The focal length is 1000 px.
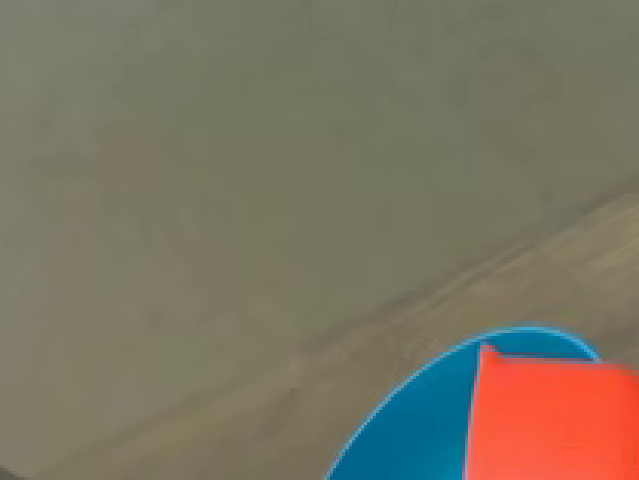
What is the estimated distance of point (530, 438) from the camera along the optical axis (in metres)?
0.110

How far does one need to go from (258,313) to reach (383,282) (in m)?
0.109

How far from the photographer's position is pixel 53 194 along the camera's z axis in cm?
72.3

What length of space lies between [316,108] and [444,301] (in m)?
0.154

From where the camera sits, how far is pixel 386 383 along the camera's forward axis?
65.0 cm

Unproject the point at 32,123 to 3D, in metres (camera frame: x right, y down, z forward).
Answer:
(-0.180, -0.072, 0.684)

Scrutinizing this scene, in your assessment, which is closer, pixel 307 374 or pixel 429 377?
pixel 429 377

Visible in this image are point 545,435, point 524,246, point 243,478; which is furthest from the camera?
point 243,478

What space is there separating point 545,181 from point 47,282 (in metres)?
0.401

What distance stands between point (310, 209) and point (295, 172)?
0.101 feet

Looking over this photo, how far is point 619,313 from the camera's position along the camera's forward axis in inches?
20.42

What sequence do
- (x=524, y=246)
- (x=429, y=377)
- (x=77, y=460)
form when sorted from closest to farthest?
(x=429, y=377) < (x=524, y=246) < (x=77, y=460)

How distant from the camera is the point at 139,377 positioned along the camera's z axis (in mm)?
858

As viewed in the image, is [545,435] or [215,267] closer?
[545,435]

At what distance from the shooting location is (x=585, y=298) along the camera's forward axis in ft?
1.798

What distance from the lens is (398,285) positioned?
0.701 meters

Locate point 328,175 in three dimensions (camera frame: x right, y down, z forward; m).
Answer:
(0.008, -0.040, 0.646)

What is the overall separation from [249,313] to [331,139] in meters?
0.191

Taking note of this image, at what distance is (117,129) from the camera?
665 mm

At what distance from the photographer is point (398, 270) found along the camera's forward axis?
2.260 feet

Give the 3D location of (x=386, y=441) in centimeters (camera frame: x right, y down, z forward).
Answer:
(3.0, 8.8, 42.8)

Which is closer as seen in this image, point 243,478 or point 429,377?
point 429,377
